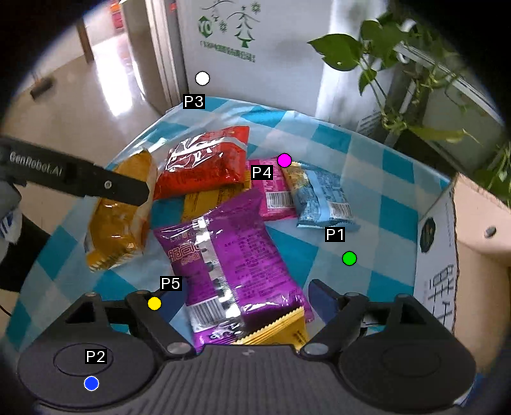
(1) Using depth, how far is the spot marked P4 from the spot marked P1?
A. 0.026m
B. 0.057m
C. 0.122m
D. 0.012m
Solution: C.
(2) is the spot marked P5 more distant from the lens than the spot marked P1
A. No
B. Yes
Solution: A.
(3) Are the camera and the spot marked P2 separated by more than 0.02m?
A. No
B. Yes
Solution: B.
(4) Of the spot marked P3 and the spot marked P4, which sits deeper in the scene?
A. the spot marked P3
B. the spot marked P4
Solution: A.
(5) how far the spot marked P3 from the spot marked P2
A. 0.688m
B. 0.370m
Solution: A.
